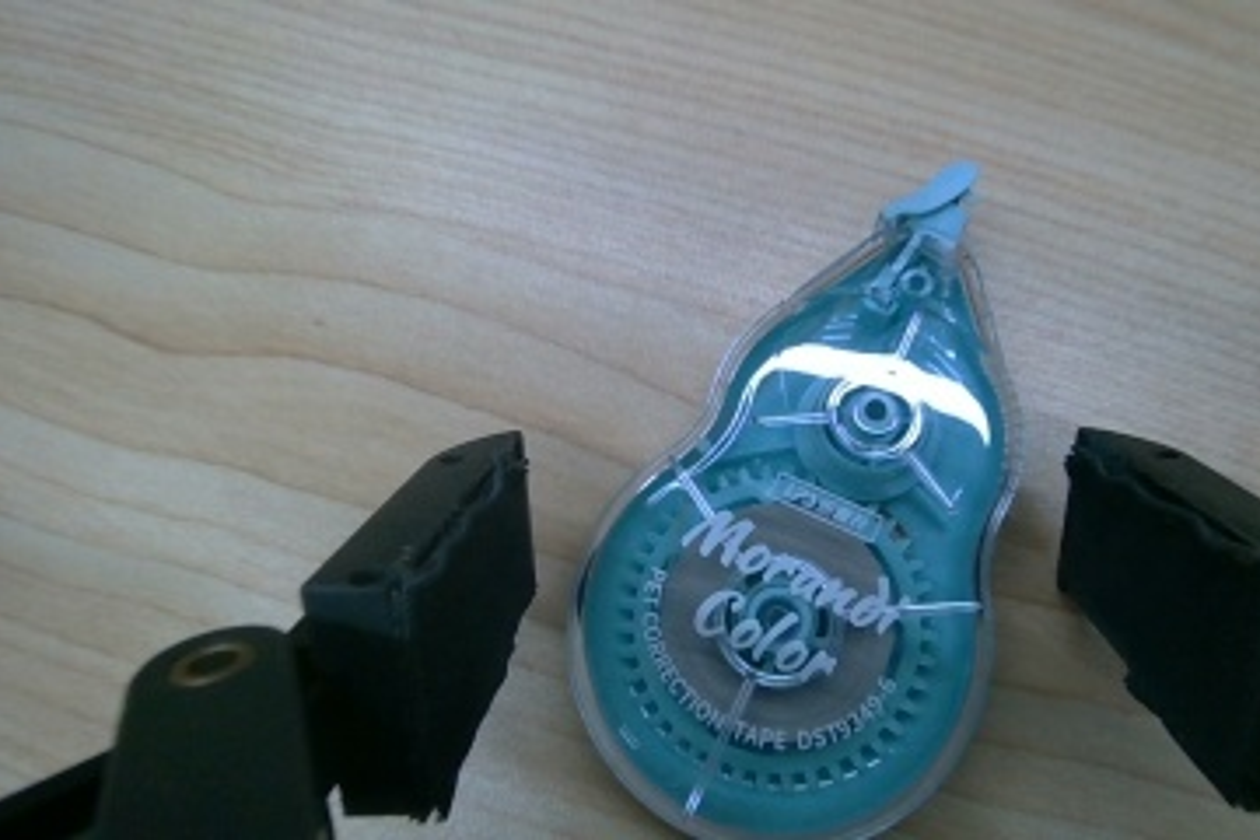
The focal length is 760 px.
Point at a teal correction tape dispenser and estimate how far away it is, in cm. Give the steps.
Location: (785, 621)
Edges: (638, 477), (999, 520)
Apparent span = √((999 − 638)² + (520 − 477)²) = 364 px
Real span ≈ 4.6 cm
Depth = focal length × real span ÷ apparent span = 760 × 4.6 ÷ 364 = 9.6 cm
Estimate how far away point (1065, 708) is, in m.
0.101
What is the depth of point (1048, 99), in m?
0.123
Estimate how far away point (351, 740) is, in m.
0.064
